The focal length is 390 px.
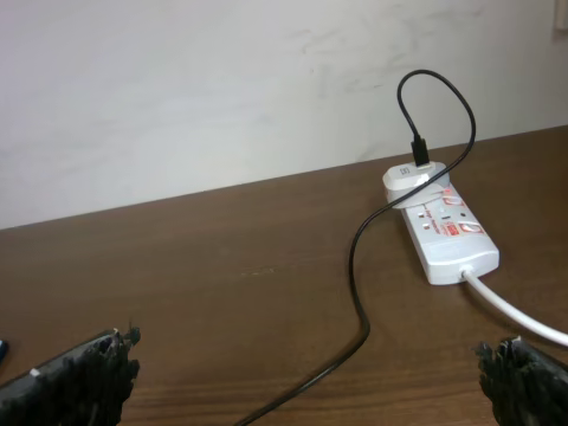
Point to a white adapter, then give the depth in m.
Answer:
(408, 179), 0.422 m

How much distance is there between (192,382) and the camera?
321 mm

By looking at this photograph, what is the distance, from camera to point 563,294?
29.7cm

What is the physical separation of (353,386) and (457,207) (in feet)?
0.745

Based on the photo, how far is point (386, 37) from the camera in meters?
0.532

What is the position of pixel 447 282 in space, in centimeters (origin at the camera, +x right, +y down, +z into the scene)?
(14.9, 6.3, 33.8)

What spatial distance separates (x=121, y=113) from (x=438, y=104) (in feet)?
1.618

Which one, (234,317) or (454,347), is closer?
(454,347)

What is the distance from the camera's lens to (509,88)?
1.799 ft

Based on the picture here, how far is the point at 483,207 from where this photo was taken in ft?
1.415

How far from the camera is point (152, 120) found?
624 millimetres

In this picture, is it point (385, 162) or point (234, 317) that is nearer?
point (234, 317)

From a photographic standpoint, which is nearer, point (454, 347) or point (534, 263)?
point (454, 347)

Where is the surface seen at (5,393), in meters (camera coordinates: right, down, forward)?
(-0.045, 0.029, 0.065)

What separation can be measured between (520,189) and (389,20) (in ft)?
0.944

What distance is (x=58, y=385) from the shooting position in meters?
0.073

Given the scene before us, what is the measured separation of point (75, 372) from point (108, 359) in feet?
0.037

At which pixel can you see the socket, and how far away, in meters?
(449, 231), 0.364 meters

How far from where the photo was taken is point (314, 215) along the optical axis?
1.678ft
